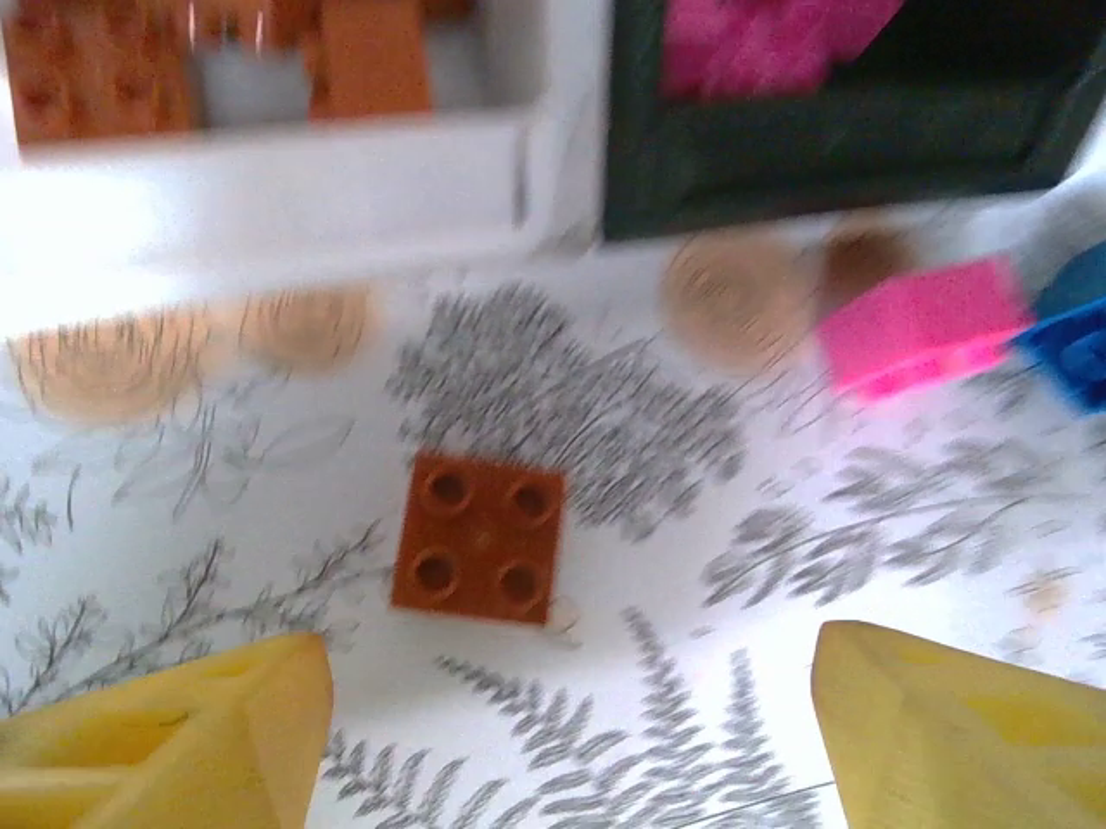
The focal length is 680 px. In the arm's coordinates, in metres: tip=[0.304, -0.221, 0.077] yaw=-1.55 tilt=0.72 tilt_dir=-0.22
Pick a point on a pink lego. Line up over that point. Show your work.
Pink lego: pixel (930, 327)
Where the gripper would land: (517, 634)
Gap right in the image ≈ 0.086 m
Gap up in the image ≈ 0.064 m
Image right, in the arm's axes = (cos(yaw), sin(yaw)) = (cos(-1.55), sin(-1.55)) = (0.021, -1.000)
Image up, in the arm's axes = (-sin(yaw), cos(yaw)) = (1.000, 0.021)
Move = gap right × image right + gap up × image up = 0.086 × (0.021, -1.000) + 0.064 × (1.000, 0.021) = (0.066, -0.085) m
Target = tip + move = (0.304, -0.221) + (0.066, -0.085) = (0.370, -0.306) m
Distance to move = √(0.066² + (-0.085)²) = 0.108 m
Lined up to begin with (within 0.02 m)? 0.108 ≥ 0.02, so no
